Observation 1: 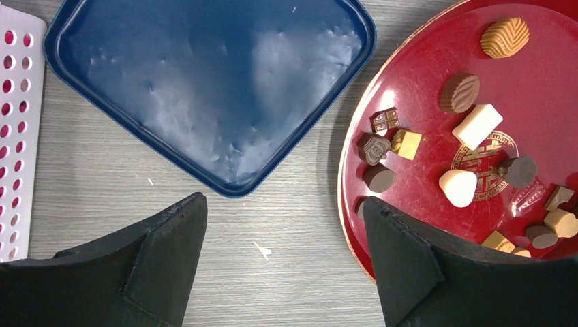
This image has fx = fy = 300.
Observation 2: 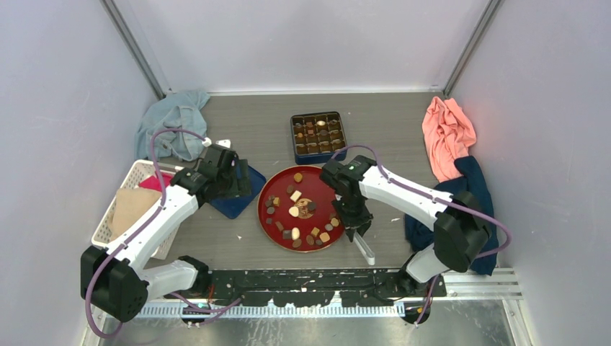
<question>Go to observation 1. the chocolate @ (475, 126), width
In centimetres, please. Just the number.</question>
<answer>2.4</answer>
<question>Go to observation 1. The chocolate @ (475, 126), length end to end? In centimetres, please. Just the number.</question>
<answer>3.9</answer>
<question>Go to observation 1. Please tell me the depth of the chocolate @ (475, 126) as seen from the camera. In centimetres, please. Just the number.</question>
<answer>25.0</answer>
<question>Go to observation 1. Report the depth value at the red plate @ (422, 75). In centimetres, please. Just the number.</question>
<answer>24.9</answer>
